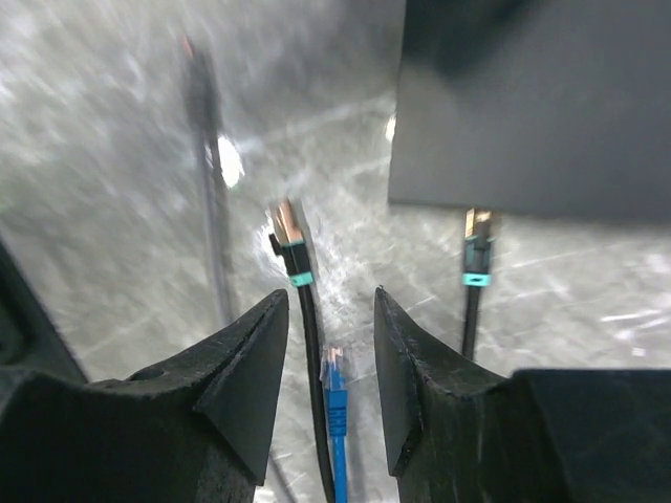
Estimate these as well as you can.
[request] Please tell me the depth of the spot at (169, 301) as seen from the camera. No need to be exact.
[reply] About 0.22 metres
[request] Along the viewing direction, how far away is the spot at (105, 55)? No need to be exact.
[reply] About 0.22 metres
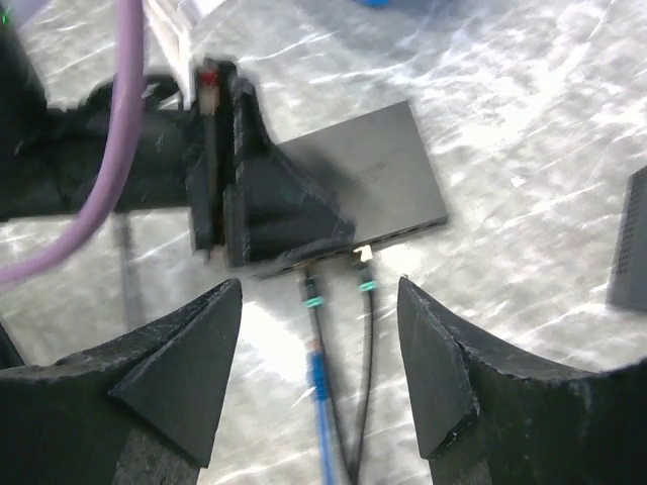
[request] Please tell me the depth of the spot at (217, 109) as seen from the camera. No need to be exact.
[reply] About 0.19 metres
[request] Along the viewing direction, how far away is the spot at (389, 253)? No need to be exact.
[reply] About 0.31 metres
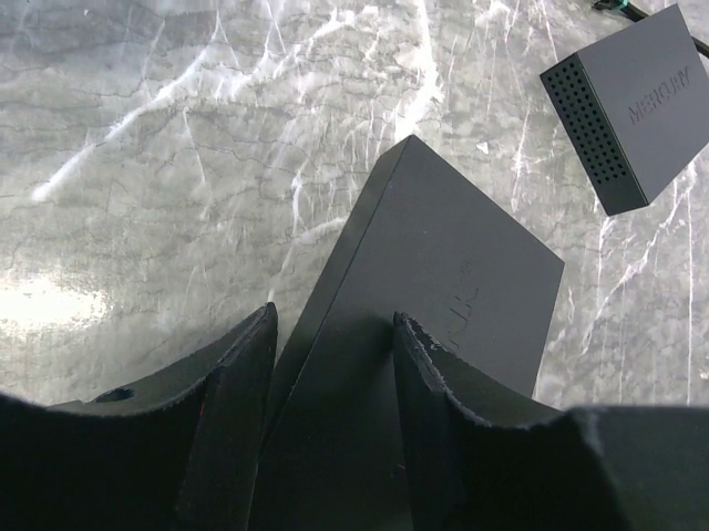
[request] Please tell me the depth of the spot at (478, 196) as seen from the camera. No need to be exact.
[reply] About 0.18 metres
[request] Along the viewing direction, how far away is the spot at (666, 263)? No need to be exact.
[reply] About 0.30 metres
